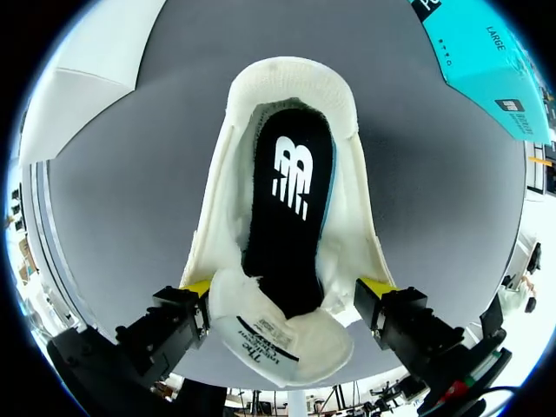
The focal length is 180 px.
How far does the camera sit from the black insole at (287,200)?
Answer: 5.2 inches
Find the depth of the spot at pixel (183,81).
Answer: 5.1 inches
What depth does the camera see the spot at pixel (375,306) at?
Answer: 2.9 inches
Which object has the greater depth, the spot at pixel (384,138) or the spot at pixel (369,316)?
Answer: the spot at pixel (384,138)
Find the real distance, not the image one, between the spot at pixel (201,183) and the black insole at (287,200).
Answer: 3.7 inches
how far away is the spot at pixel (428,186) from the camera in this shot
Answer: 7.0 inches
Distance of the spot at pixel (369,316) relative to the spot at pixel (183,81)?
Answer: 10.1 inches
